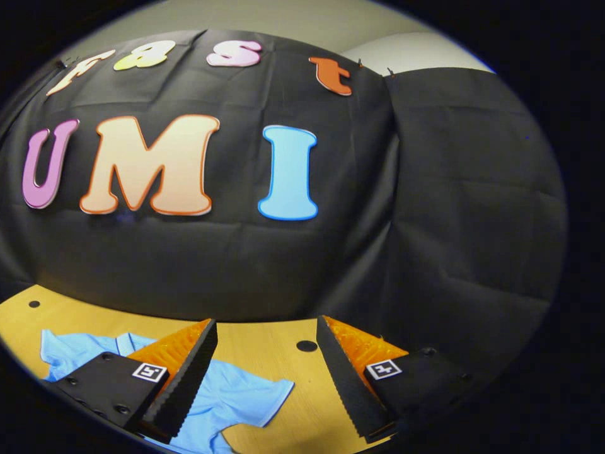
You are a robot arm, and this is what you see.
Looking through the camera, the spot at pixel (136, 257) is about 35.2 cm away.
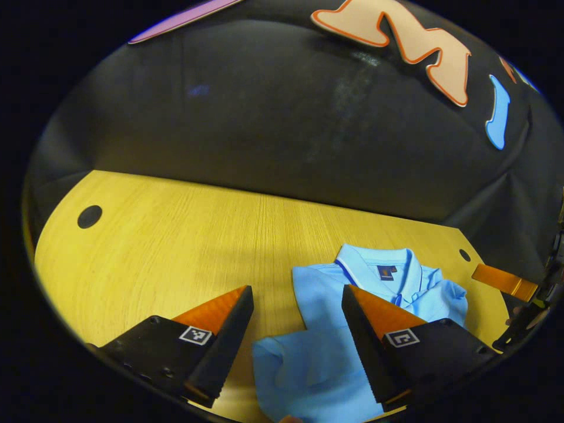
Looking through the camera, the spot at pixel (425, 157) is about 25.2 cm away.
